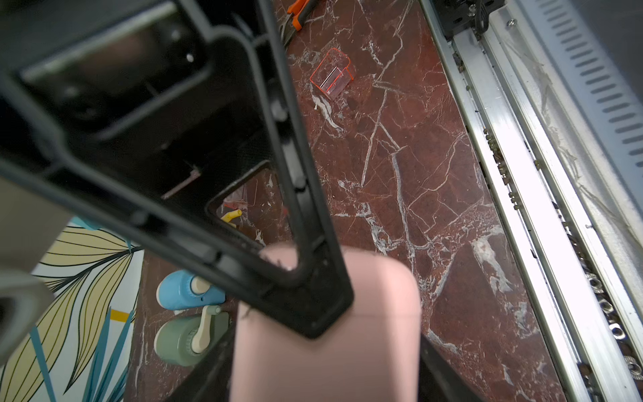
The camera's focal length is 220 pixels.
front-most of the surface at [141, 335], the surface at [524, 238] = the surface at [524, 238]
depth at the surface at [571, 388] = 18.9cm
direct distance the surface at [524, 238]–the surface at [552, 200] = 4.4cm
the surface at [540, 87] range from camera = 24.7cm
